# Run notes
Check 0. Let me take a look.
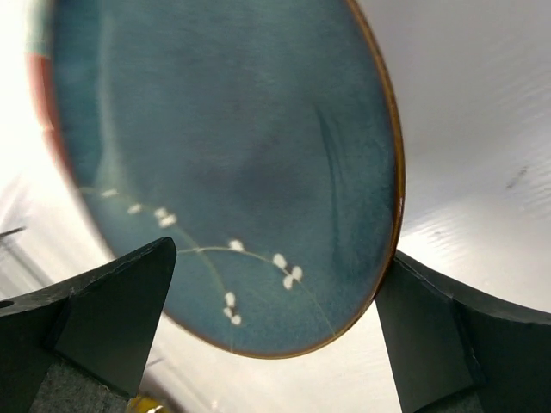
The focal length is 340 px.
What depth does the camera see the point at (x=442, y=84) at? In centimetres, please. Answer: 14.6 cm.
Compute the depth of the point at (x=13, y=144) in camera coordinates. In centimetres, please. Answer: 27.2 cm.
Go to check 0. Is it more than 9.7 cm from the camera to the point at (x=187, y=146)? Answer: Yes.
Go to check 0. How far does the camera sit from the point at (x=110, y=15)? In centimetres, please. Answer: 18.0 cm.
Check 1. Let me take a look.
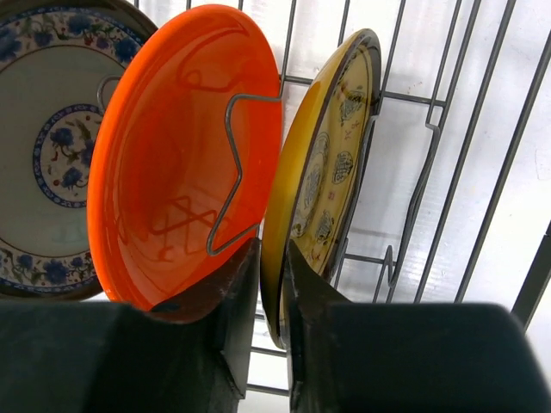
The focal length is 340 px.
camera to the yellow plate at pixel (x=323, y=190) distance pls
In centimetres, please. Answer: 19.6 cm.
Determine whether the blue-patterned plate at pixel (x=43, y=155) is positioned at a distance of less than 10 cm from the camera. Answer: No.
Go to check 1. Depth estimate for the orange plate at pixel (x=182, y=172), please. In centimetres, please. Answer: 15.5 cm.
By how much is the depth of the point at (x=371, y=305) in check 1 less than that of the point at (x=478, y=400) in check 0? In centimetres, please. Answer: 3.5 cm.
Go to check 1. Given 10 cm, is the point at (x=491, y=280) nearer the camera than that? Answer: No.
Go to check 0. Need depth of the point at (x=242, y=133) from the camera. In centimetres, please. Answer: 18.6 cm.
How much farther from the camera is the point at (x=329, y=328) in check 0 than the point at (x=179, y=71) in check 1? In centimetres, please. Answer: 3.4 cm.
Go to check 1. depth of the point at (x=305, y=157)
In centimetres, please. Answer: 11.4 cm.
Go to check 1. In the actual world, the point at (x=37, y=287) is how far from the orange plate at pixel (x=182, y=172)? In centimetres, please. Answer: 8.6 cm.
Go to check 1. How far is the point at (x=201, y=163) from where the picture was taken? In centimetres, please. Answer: 16.6 cm.
